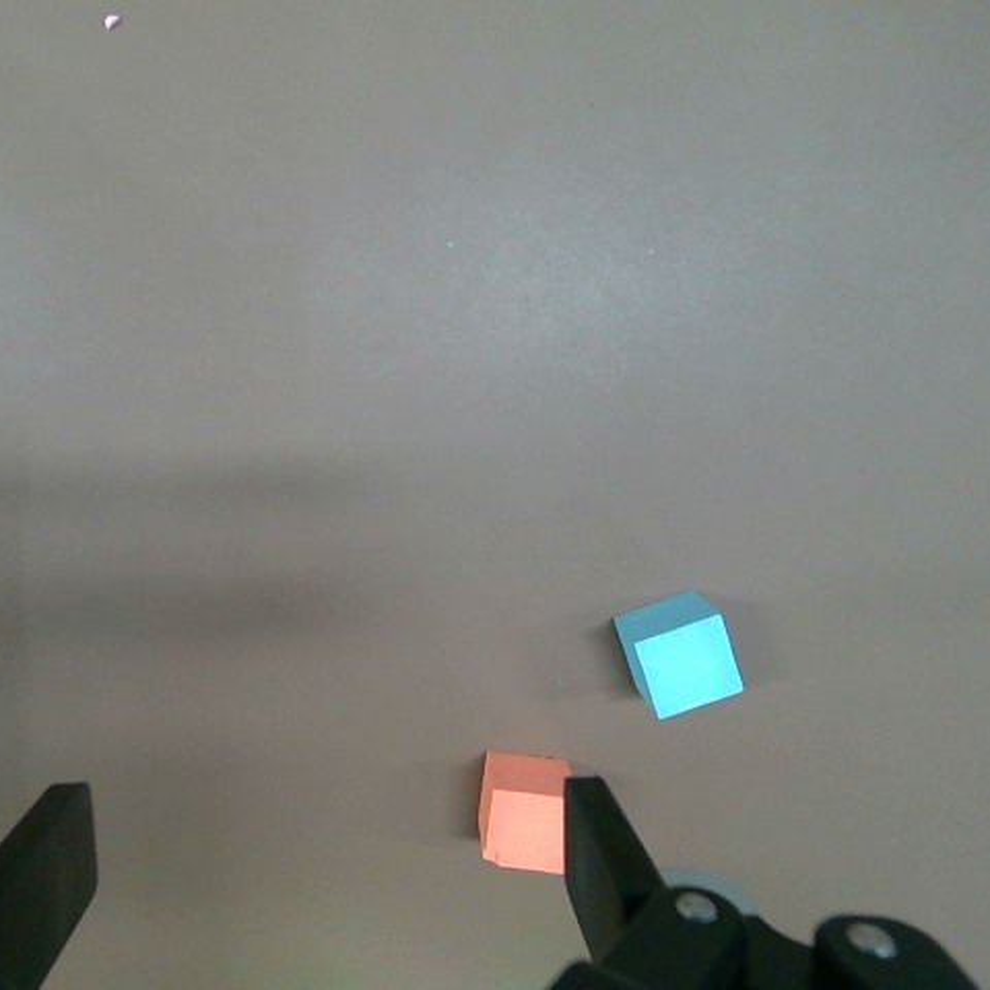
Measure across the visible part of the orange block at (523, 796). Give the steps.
Actual size ≈ 7.9 cm
Edge pixels: (520, 869), (526, 756)
Apparent size = √((526 - 520)² + (869 - 756)²) = 113 px
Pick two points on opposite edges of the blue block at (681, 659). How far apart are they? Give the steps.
Actual size ≈ 7.6 cm
Edge pixels: (661, 601), (698, 707)
Apparent size = √((698 - 661)² + (707 - 601)²) = 112 px
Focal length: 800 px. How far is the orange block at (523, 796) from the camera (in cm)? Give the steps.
Distance from the camera = focal length · actual size / apparent size = 800 · 7.9 / 113 = 55.9 cm
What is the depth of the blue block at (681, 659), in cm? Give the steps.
Distance from the camera = focal length · actual size / apparent size = 800 · 7.6 / 112 = 54.3 cm
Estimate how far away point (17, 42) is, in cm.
53.3
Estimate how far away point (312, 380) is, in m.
0.566
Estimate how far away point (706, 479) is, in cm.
57.0
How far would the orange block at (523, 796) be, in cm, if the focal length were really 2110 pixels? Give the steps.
Distance from the camera = focal length · actual size / apparent size = 2110 · 7.9 / 113 = 147.5 cm
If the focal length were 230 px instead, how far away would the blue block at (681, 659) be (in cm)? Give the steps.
Distance from the camera = focal length · actual size / apparent size = 230 · 7.6 / 112 = 15.6 cm
